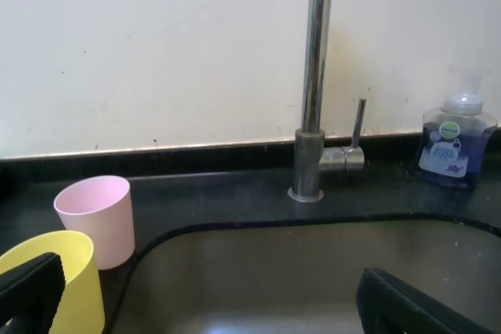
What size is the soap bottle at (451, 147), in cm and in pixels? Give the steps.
True size ≈ 12.5 cm
Edges: (439, 184), (469, 92)
Size in pixels = √((469 − 439)² + (184 − 92)²) = 97 px
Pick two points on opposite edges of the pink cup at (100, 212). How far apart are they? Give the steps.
True size ≈ 9.9 cm
Edges: (84, 180), (124, 261)
Size in pixels = √((124 − 84)² + (261 − 180)²) = 90 px
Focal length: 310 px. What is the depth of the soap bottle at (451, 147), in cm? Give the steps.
Distance from the camera = focal length × true size ÷ size in pixels = 310 × 12.5 ÷ 97 = 39.9 cm
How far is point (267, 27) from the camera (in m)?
0.423
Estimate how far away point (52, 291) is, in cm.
9.2
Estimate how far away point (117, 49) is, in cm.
43.7
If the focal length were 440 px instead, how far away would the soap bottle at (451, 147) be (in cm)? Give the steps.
Distance from the camera = focal length × true size ÷ size in pixels = 440 × 12.5 ÷ 97 = 56.7 cm
